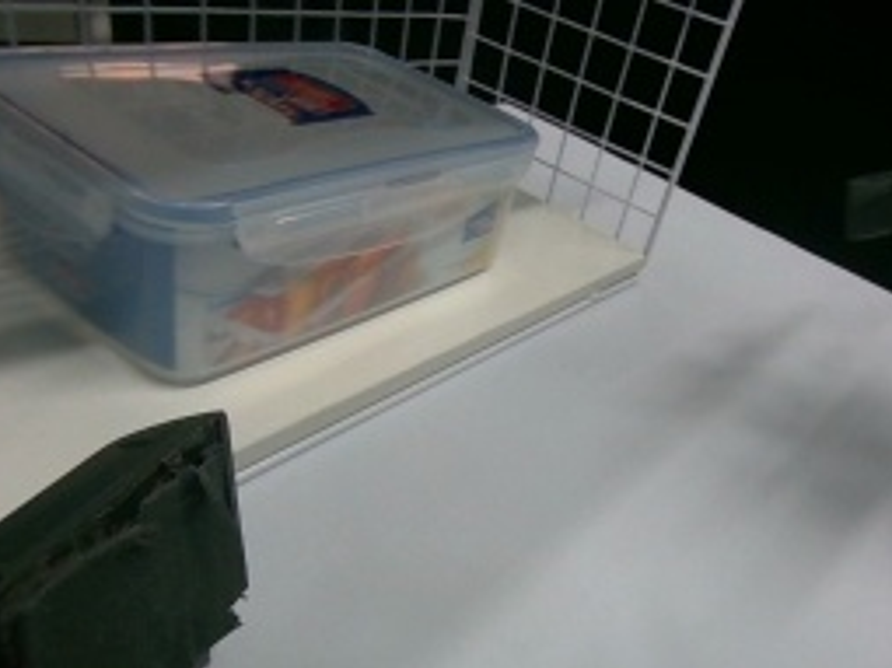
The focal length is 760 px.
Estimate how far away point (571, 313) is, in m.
0.39
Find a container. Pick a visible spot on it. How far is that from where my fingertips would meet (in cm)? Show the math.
Where the fingertips would meet: at (600, 470), depth ≈ 11.4 cm
Container: at (232, 194), depth ≈ 22.1 cm
Forward = object depth - fingertip depth = 22.1 - 11.4 = 10.7 cm
Right of the fingertips ≈ -9.8 cm
Down from the fingertips ≈ -7.3 cm
Straight-line distance = √(forward² + right² + down²) = √(10.7² + (-9.8)² + (-7.3)²) = 16.2 cm
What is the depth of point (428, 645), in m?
0.21
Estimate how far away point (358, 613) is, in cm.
21.7
